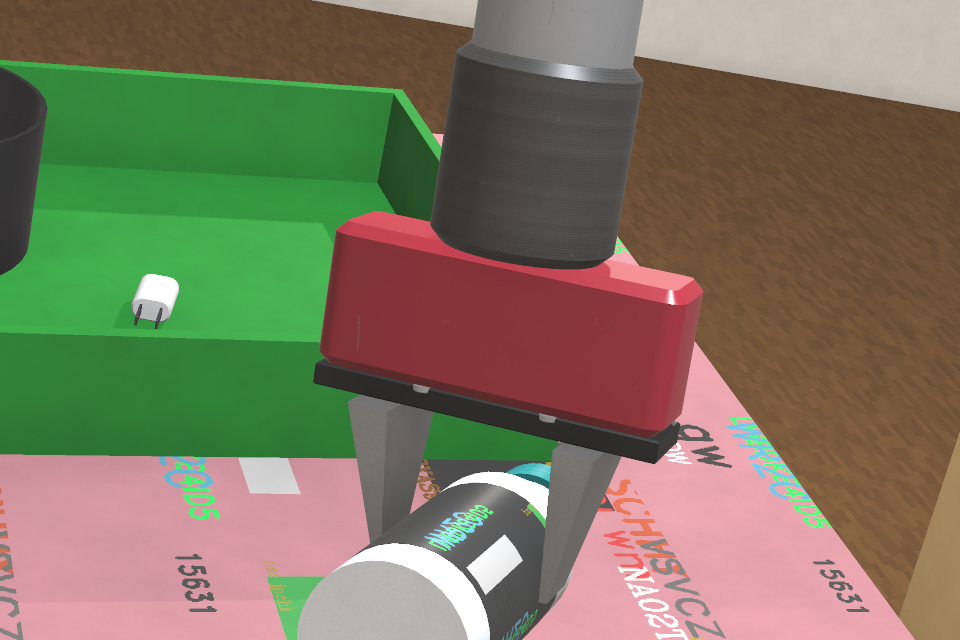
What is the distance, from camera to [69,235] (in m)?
1.423

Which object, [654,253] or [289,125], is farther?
[654,253]

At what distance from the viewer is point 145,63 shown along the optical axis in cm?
435.2

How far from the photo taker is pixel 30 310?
131.8 cm

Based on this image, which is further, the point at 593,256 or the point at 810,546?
the point at 810,546

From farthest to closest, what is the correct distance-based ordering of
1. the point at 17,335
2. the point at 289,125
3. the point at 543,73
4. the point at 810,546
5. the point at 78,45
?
the point at 78,45 > the point at 289,125 > the point at 810,546 > the point at 17,335 > the point at 543,73

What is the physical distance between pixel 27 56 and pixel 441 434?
3194mm

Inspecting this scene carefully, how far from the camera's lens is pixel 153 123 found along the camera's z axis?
5.013 feet

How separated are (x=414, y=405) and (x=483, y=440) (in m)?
0.710

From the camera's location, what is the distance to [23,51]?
4.283m

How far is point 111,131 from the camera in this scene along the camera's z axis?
152.2 centimetres

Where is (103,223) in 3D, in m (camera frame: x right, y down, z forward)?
(-0.254, -0.065, 1.449)

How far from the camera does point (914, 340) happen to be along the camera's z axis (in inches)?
151.33

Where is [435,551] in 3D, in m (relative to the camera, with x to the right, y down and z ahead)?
(-0.011, 0.055, 0.515)

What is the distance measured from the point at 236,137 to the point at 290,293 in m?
0.191

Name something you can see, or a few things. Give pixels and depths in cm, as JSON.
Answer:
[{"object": "bottle", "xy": [445, 568], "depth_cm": 50.9}]

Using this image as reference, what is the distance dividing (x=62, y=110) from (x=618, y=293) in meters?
1.040

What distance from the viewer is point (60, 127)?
150.9 cm
